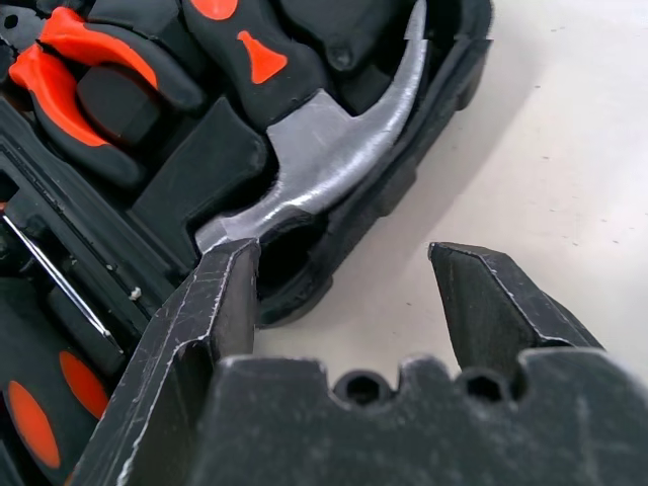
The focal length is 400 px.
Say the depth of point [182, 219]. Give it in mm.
It's about 136 millimetres away.
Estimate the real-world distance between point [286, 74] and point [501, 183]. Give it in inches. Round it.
Around 3 inches, point to point.
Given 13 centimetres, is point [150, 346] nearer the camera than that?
yes
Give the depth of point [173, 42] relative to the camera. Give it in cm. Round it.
The camera is 15 centimetres from point [173, 42].
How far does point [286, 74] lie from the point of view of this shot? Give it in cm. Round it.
Maybe 13 centimetres.
